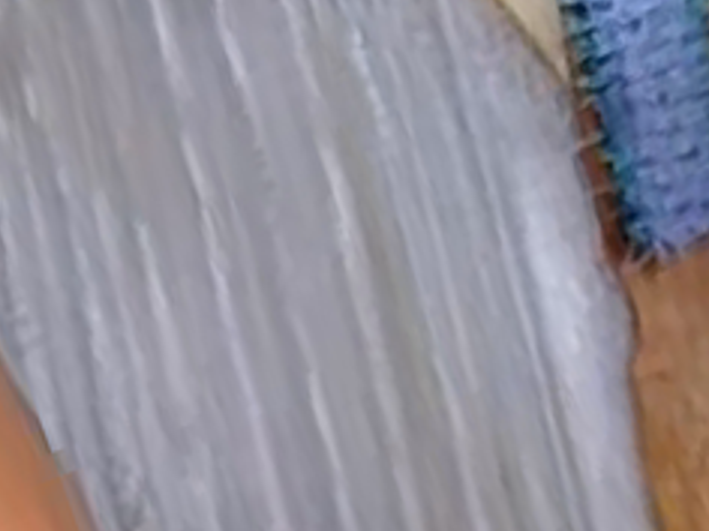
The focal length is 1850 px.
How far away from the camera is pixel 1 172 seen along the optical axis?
0.512m

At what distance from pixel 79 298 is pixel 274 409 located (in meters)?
0.062

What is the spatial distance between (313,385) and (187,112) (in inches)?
3.31

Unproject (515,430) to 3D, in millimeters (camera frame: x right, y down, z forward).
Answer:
(45, 46, 515)

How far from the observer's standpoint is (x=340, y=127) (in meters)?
0.525

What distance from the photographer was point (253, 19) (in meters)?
0.526

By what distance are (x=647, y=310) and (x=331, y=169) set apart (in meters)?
0.096

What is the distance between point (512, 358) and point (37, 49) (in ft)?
0.518

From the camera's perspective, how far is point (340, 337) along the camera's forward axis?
0.511m

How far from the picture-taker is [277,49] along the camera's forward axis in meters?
0.525

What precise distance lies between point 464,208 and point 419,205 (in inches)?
0.51

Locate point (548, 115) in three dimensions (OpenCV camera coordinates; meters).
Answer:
(0.056, -0.043, 0.530)

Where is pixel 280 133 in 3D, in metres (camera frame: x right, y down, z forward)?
(-0.021, -0.037, 0.520)

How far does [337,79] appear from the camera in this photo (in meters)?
0.527

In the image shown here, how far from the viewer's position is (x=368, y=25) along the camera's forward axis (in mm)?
531

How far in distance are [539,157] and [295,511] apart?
122 mm

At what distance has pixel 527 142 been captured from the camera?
0.528 m

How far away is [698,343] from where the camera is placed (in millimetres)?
501
